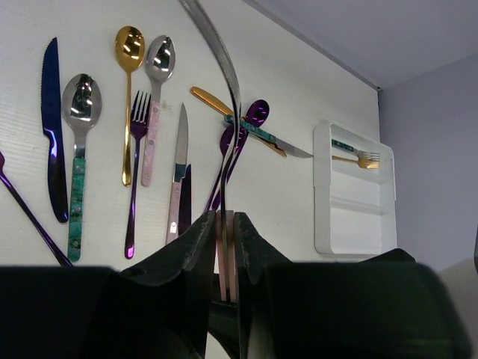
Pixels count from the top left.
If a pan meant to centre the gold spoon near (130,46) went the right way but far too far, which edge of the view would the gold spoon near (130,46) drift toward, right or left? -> right
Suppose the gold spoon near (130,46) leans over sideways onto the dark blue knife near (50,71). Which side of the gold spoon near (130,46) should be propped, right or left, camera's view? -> left
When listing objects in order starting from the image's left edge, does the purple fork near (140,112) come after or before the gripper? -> before
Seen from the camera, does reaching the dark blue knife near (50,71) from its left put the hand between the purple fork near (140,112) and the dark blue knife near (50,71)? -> no
